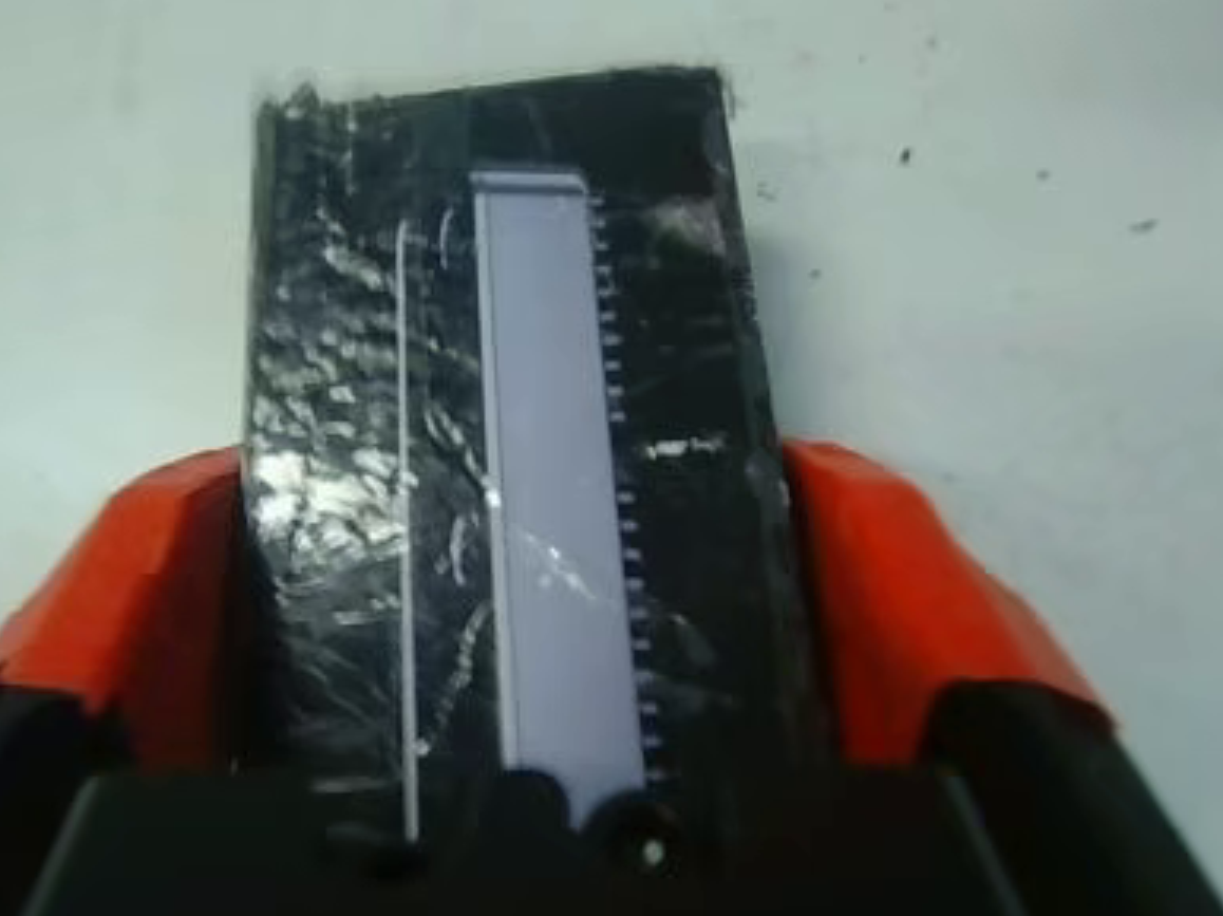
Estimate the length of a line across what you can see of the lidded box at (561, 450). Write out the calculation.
Physical size ≈ 5.9 cm
Edge pixels: (249, 464), (777, 442)
Size in pixels = √((777 − 249)² + (464 − 442)²) = 528 px
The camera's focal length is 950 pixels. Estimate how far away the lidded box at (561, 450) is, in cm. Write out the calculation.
Distance = focal length × physical size ÷ size in pixels = 950 × 5.9 ÷ 528 = 10.6 cm
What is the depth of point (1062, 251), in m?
0.138
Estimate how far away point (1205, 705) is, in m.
0.117
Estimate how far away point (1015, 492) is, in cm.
12.8
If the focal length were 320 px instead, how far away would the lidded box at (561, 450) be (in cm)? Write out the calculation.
Distance = focal length × physical size ÷ size in pixels = 320 × 5.9 ÷ 528 = 3.6 cm
